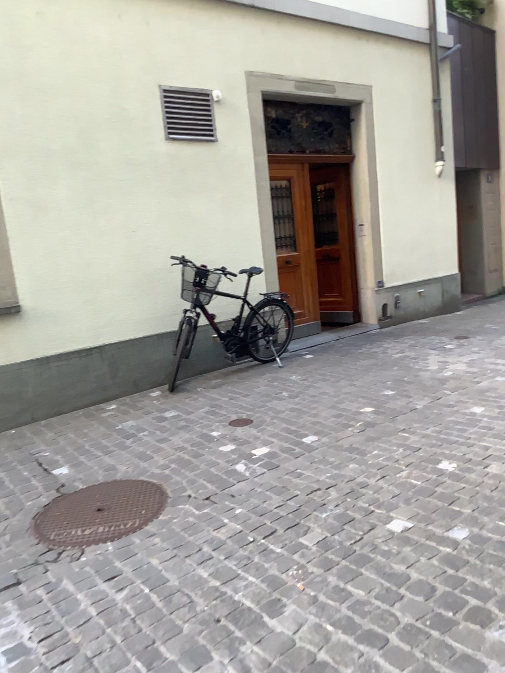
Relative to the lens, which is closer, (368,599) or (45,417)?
(368,599)

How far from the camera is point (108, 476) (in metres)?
3.46

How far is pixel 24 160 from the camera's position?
15.1 ft

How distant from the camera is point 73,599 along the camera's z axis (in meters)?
2.26

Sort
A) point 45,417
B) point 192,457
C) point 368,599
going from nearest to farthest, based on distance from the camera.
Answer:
point 368,599 → point 192,457 → point 45,417

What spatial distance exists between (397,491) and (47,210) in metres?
3.59

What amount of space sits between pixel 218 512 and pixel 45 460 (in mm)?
1560

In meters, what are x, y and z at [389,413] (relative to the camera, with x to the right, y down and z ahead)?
(1.00, 0.61, 4.05)

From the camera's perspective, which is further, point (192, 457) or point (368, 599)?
point (192, 457)

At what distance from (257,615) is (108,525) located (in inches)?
44.9

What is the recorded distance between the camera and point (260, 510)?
110 inches

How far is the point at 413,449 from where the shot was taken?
3.32m

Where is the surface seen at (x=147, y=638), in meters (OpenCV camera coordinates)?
(-0.37, 1.09, 1.96)

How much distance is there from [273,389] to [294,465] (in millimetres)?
1612

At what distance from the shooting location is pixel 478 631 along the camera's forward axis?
69.4 inches

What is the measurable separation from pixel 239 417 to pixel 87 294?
72.3 inches

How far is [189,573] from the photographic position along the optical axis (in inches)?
91.7

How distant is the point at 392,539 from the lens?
7.77 feet

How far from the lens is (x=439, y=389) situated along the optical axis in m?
4.45

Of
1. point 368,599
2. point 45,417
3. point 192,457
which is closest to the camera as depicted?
point 368,599

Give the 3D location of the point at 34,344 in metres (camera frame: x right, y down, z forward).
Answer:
(-1.82, 0.13, 4.69)

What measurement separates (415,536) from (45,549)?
68.3 inches
